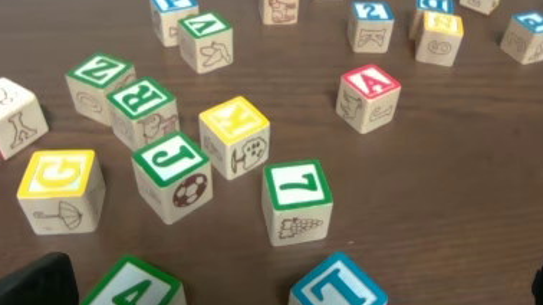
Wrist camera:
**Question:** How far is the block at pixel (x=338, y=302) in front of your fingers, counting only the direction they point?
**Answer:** ~6.6cm

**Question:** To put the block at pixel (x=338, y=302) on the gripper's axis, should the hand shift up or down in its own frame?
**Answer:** down

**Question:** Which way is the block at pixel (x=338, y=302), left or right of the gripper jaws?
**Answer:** right

